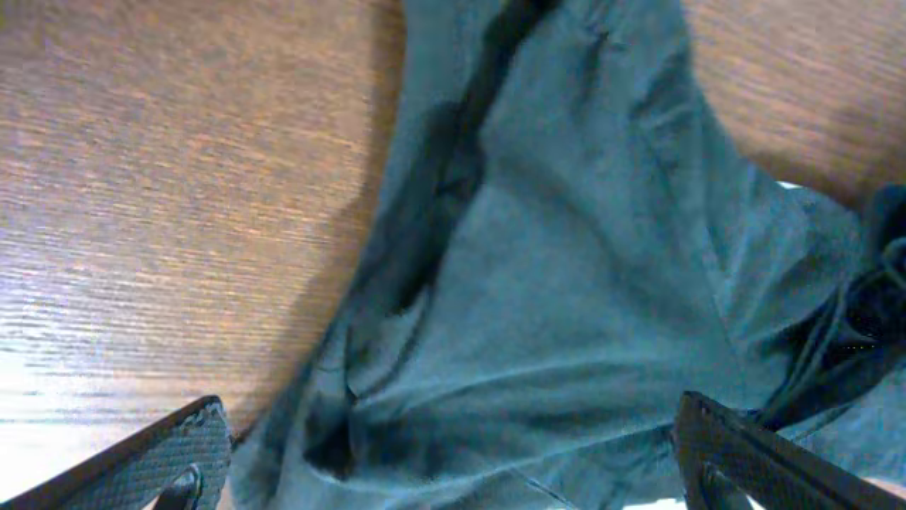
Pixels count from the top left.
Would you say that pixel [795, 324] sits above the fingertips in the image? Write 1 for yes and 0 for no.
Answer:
1
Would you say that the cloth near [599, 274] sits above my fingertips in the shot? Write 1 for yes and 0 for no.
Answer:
1
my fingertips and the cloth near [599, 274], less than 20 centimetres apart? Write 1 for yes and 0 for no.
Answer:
1
